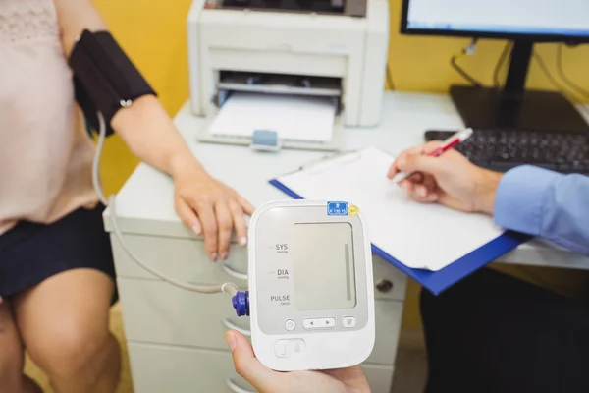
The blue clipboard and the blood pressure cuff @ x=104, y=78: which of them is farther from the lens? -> I'd go with the blood pressure cuff.
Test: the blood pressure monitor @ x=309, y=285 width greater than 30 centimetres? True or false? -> false
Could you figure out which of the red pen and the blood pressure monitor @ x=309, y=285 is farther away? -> The red pen, I'd say.
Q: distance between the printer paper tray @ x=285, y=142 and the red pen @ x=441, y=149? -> Approximately 22.9 centimetres.
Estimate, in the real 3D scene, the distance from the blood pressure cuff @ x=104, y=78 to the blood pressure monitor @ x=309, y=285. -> I get 48.6 centimetres.
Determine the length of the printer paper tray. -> Best guess, 20.6 centimetres.
